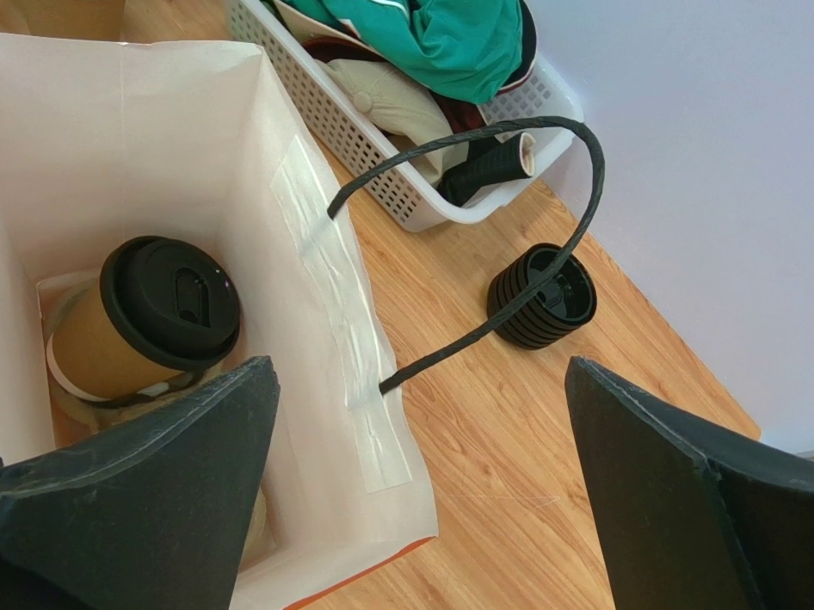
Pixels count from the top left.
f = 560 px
For the round black plastic lid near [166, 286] to be deleted by the crop, which half of the frame should be trimmed off, right or left?
Left.

Poking the round black plastic lid so it moves away from the image's vertical centre line: left or right side?
Right.

